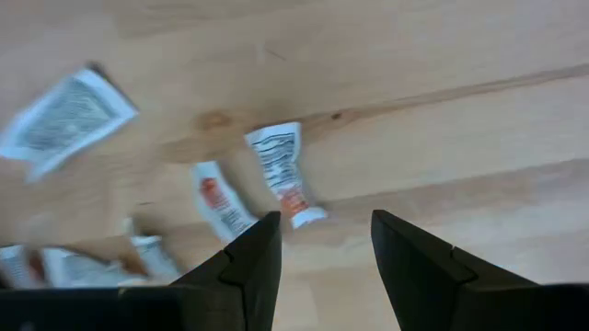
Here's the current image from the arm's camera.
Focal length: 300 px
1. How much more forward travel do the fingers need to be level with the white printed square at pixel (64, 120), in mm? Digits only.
35
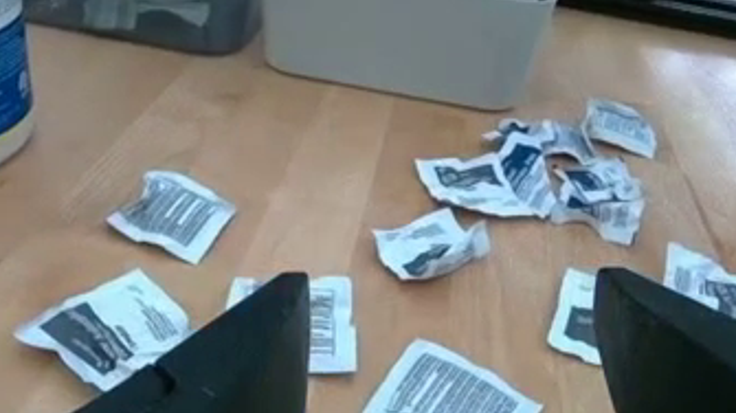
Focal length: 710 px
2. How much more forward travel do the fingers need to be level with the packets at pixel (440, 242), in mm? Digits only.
214
